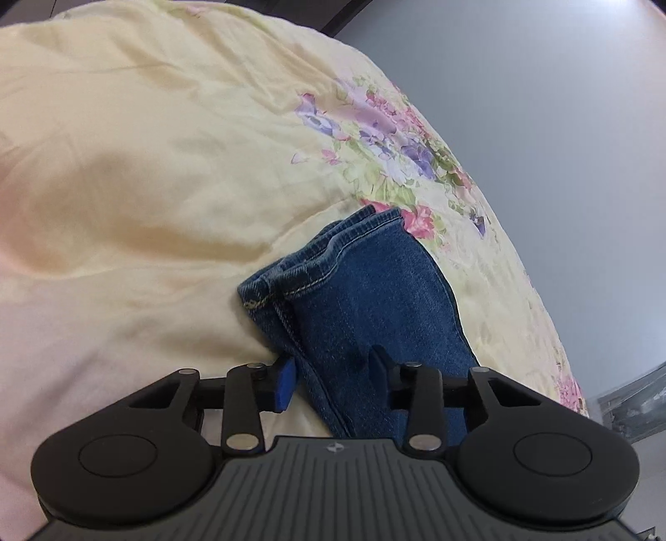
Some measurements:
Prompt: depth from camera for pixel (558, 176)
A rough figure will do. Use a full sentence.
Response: Relative to the camera, pixel (558, 176) sits at a depth of 1.39 meters.

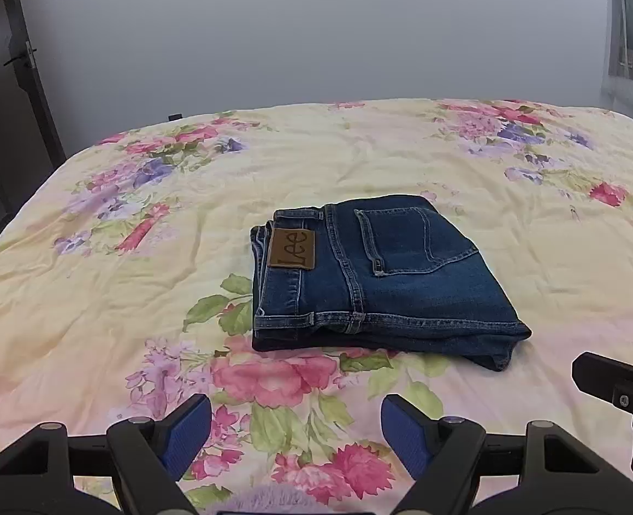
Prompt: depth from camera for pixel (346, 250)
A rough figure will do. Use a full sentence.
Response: Relative to the camera, pixel (346, 250) sits at a depth of 0.47 meters.

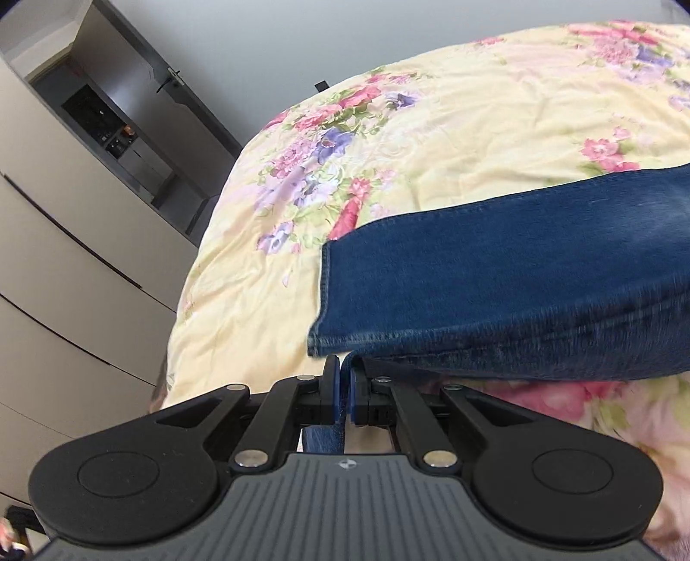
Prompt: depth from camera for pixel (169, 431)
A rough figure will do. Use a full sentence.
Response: Relative to the camera, pixel (169, 431) sits at a depth of 0.06 meters.

